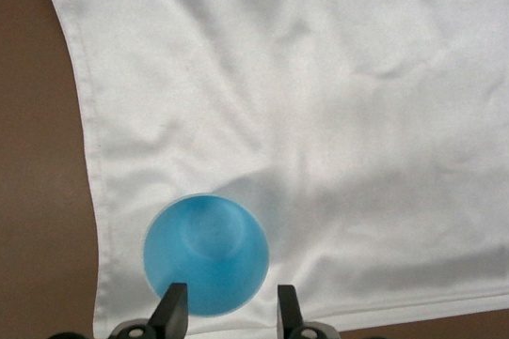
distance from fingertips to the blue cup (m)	0.076
